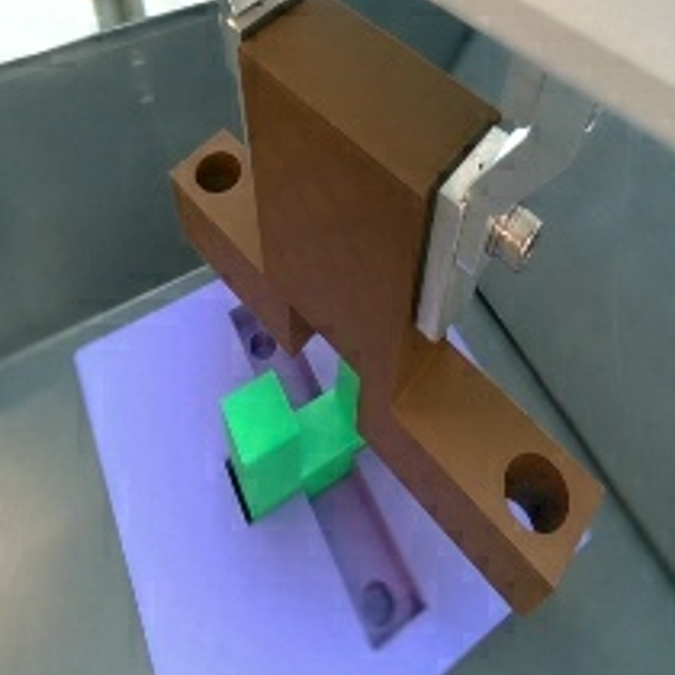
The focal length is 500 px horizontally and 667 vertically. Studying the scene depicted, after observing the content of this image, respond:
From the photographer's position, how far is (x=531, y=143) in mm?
97

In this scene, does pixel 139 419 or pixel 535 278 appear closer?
pixel 139 419

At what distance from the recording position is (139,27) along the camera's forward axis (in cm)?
33.0

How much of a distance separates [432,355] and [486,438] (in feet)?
0.090

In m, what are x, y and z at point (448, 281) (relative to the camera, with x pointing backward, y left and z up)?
(-0.119, -0.026, 0.010)

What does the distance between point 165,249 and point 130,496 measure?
6.81 inches

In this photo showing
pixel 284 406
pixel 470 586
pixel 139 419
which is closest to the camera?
pixel 284 406

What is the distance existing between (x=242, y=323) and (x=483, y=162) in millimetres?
263

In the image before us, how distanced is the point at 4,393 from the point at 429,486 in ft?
1.089

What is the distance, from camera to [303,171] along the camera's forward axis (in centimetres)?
13.3

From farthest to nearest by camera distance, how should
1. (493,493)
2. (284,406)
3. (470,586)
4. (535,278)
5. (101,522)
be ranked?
1. (535,278)
2. (101,522)
3. (470,586)
4. (284,406)
5. (493,493)

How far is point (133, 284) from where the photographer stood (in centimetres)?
39.8

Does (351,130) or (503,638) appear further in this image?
(503,638)

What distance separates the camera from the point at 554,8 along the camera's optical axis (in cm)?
6.8

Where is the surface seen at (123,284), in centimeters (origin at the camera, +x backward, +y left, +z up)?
(-39.4, 17.0, 3.2)

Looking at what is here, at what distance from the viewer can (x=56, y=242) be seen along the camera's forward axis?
1.158ft

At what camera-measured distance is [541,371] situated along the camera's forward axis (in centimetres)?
38.9

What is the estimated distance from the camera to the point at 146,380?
0.310 meters

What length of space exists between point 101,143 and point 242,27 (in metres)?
0.257

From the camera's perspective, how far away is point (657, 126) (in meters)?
0.065

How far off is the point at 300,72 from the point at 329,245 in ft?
0.118

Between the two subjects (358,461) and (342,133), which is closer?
(342,133)

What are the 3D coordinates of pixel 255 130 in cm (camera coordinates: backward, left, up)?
(-14.1, 2.3, 4.4)
